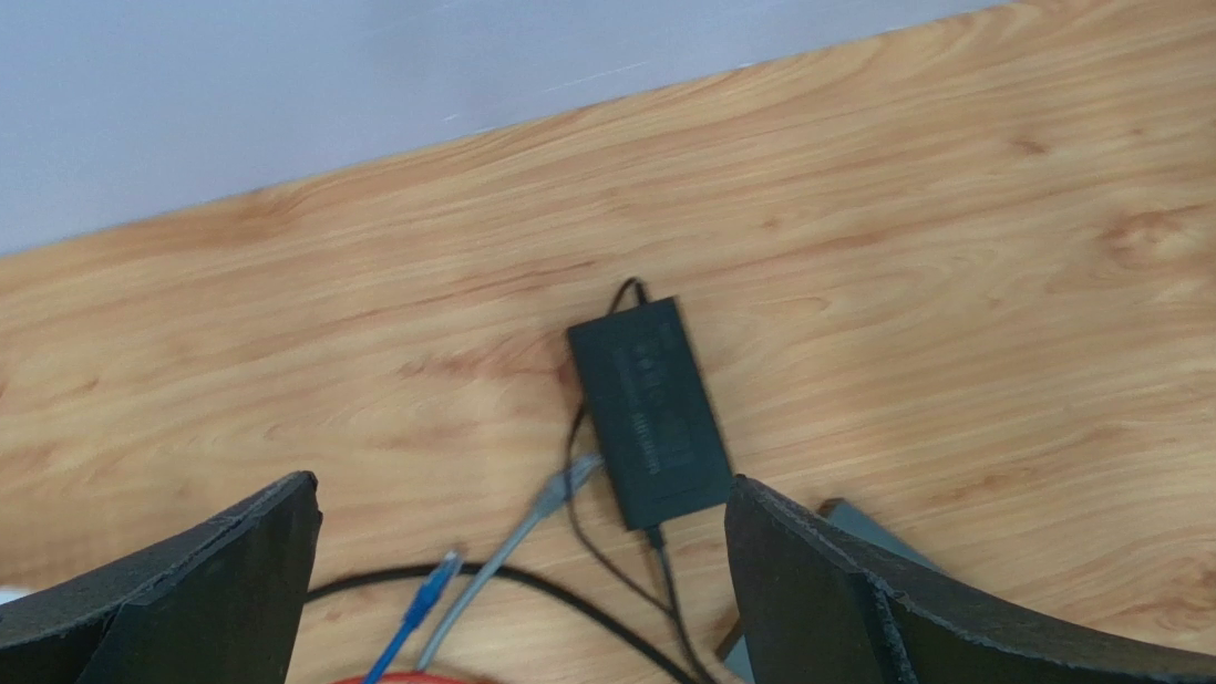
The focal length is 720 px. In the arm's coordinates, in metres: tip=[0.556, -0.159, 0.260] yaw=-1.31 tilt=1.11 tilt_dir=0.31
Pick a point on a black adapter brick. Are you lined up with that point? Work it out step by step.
Black adapter brick: at (635, 363)
Spot straight below the gripper: (563, 544)
Gap right in the picture: about 0.037 m
Gap up in the picture: about 0.087 m
Picture right, in the arm's axes = (cos(yaw), sin(yaw)) = (cos(-1.31), sin(-1.31)) = (0.258, -0.966)
Picture up, in the arm's axes = (-sin(yaw), cos(yaw)) = (0.966, 0.258)
Move = gap right * picture right + gap up * picture up = 0.037 * (0.258, -0.966) + 0.087 * (0.966, 0.258) = (0.094, -0.013) m
New position = tip + move = (0.556, -0.159) + (0.094, -0.013) = (0.650, -0.172) m
Length of the move = sqrt(0.094^2 + (-0.013)^2) = 0.095 m
Lined up (within 0.02 m)? 0.095 >= 0.02, so no
